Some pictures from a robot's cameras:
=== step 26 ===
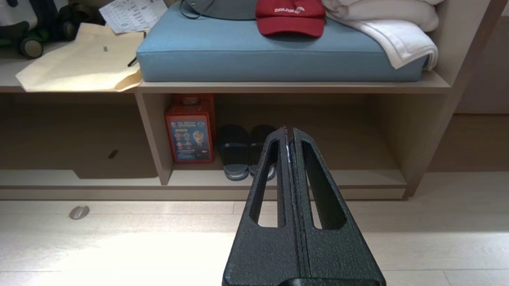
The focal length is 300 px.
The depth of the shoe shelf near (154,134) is 0.84 m.
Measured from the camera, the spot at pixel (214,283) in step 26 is 0.78 m away.
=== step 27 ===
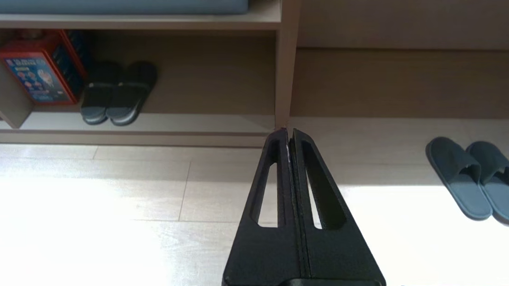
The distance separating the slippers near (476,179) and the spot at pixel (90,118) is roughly 1.15 m.
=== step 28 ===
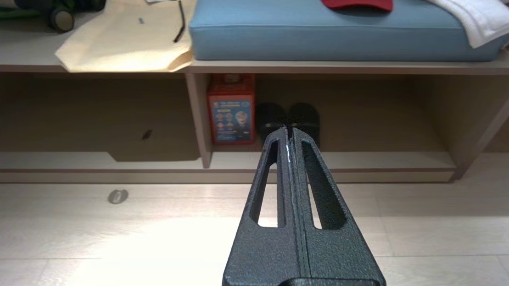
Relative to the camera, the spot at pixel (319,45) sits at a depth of 0.66 m.
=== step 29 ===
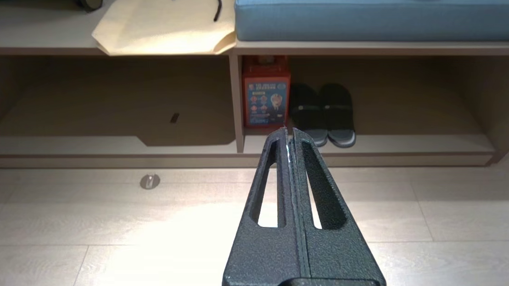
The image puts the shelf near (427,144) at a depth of 0.91 m.
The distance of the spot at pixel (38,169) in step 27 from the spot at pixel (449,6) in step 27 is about 1.50 m.
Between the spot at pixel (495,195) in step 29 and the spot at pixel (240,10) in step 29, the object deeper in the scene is the spot at pixel (495,195) in step 29.
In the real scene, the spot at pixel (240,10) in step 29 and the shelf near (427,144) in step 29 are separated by 0.70 m, point to point.
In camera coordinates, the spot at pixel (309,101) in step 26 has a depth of 1.32 m.
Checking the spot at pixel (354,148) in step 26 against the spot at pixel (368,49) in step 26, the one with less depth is the spot at pixel (368,49) in step 26.
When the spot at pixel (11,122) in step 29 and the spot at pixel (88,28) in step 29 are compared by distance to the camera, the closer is the spot at pixel (88,28) in step 29.
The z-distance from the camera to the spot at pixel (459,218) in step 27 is 0.78 m.
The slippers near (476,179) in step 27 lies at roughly 0.83 m from the camera.
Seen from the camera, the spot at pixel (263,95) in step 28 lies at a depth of 1.16 m.
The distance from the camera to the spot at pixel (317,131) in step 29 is 0.91 m.
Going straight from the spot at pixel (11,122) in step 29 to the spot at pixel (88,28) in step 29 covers 0.54 m.
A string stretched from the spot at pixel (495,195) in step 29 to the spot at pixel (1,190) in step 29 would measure 1.49 m.
